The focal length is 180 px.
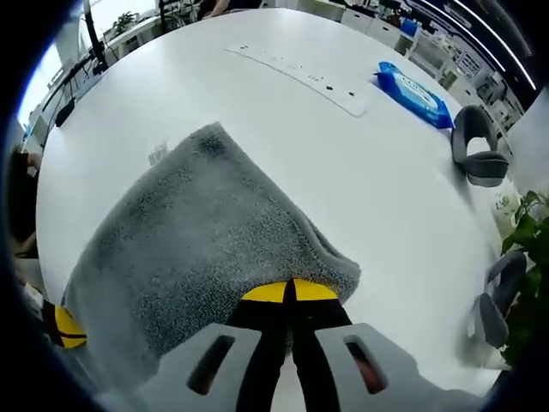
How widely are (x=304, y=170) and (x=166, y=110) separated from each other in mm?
188

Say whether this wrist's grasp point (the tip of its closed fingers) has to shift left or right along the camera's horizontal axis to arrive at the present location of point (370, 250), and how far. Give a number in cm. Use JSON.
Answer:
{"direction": "right", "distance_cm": 6.2}

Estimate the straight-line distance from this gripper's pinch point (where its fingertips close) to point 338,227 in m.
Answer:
0.049

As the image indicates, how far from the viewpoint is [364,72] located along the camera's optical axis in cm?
26.0

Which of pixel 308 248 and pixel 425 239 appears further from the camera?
pixel 425 239

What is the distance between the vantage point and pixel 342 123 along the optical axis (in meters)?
0.189

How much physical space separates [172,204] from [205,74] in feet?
0.704

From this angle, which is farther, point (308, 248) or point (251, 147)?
point (251, 147)

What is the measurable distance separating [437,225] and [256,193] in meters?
0.207

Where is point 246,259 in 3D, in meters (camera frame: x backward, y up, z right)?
(-0.113, -0.039, -0.025)

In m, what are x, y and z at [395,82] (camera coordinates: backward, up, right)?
(-0.219, 0.202, 0.192)

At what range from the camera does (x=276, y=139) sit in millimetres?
168

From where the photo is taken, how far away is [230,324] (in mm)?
60

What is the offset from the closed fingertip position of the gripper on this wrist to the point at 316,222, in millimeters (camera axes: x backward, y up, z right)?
(-14, 38, 15)

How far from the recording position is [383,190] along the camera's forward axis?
161 millimetres

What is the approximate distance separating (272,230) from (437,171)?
0.246m

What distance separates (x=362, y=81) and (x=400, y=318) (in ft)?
1.119

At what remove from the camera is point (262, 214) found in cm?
12.6

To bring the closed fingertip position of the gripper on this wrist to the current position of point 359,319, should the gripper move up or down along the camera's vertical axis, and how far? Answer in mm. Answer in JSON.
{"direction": "down", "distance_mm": 42}

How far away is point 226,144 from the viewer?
5.76 inches

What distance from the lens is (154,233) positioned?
0.114 metres

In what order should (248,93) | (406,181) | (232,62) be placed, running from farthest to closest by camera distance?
1. (232,62)
2. (248,93)
3. (406,181)

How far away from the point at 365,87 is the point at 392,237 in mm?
242

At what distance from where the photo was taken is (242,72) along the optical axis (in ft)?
0.694

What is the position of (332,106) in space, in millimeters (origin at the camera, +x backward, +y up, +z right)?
(-199, 117, 60)

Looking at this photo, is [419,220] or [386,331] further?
[419,220]

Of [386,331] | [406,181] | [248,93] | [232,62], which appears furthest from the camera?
[232,62]
